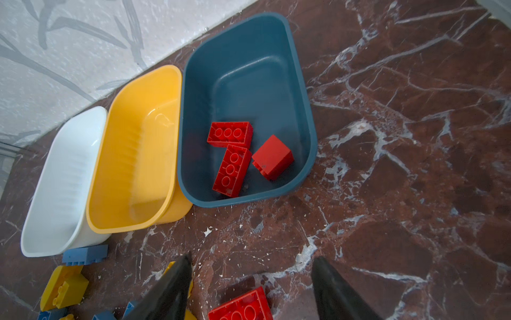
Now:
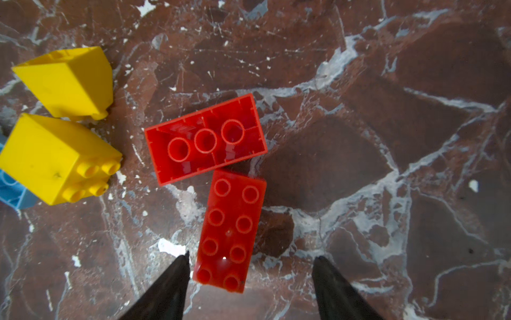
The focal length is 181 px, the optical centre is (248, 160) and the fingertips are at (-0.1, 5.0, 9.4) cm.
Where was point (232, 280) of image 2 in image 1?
out of view
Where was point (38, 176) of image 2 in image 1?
out of view
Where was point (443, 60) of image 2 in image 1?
[372, 246]
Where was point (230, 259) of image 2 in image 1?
out of view
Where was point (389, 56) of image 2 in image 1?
[336, 246]
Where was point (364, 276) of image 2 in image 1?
out of view
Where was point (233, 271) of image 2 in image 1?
out of view
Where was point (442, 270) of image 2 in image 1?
out of view
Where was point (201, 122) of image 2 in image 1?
[234, 307]
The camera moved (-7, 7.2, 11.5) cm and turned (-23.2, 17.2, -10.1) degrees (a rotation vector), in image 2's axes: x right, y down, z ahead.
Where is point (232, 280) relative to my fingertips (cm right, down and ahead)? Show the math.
Same point in image 1: out of view, so can't triangulate
Depth by eye ≈ 10.4 cm
Right of the camera ≈ -0.9 cm
Down from the camera ≈ 6.5 cm
Offset = (right, down, depth) − fingertips = (-0.9, 6.5, 10.4) − (-0.1, 5.0, 9.4) = (-0.8, 1.5, 1.0) cm
Between the fingers? maybe
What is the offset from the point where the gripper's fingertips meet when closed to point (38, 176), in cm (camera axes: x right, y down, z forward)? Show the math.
Same point in image 1: out of view, so can't triangulate
Depth by eye ≈ 9.7 cm
Right of the camera = (x − centre x) × depth ÷ focal length = (38 − 248) × 9.7 ÷ 181 = -11.3 cm
Down from the camera = (y − centre y) × depth ÷ focal length = (176 − 160) × 9.7 ÷ 181 = 0.9 cm
Offset = (right, down, depth) − fingertips = (-11.3, 0.9, 9.7) − (-0.1, 5.0, 9.4) = (-11.2, -4.1, 0.3) cm
Between the fingers? no
